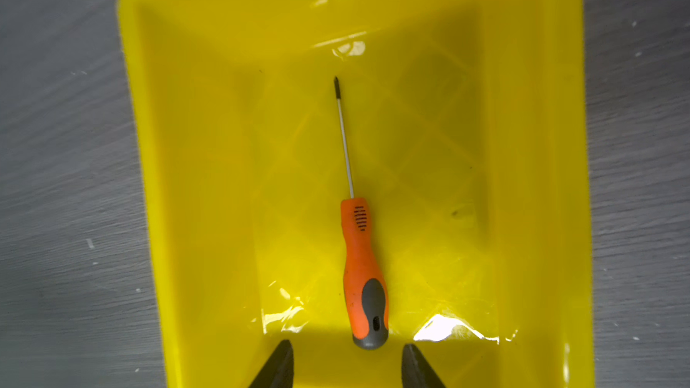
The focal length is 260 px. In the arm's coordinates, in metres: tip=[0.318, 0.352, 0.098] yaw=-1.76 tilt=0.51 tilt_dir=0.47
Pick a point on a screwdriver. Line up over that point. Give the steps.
Screwdriver: pixel (364, 271)
Spot straight below the gripper: (380, 296)
Error right in the image ≈ -0.009 m
Error up in the image ≈ 0.011 m
Image right, in the arm's axes = (cos(yaw), sin(yaw)) = (cos(-1.76), sin(-1.76)) = (-0.188, -0.982)
Image up, in the arm's axes = (-sin(yaw), cos(yaw)) = (0.982, -0.188)
Move = error right × image right + error up × image up = -0.009 × (-0.188, -0.982) + 0.011 × (0.982, -0.188) = (0.012, 0.007) m
Goal = tip + move = (0.318, 0.352) + (0.012, 0.007) = (0.330, 0.359) m
Length of the move = √(0.012² + 0.007²) = 0.014 m
Lined up before moving (within 0.02 m)? 0.014 < 0.02, so yes
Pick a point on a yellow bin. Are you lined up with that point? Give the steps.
Yellow bin: pixel (154, 199)
Spot straight below the gripper: (380, 296)
Error right in the image ≈ -0.092 m
Error up in the image ≈ 0.052 m
Image right, in the arm's axes = (cos(yaw), sin(yaw)) = (cos(-1.76), sin(-1.76)) = (-0.188, -0.982)
Image up, in the arm's axes = (-sin(yaw), cos(yaw)) = (0.982, -0.188)
Move = error right × image right + error up × image up = -0.092 × (-0.188, -0.982) + 0.052 × (0.982, -0.188) = (0.068, 0.081) m
Goal = tip + move = (0.318, 0.352) + (0.068, 0.081) = (0.386, 0.433) m
Length of the move = √(0.068² + 0.081²) = 0.106 m
Lined up (within 0.02 m)? 0.106 ≥ 0.02, so no
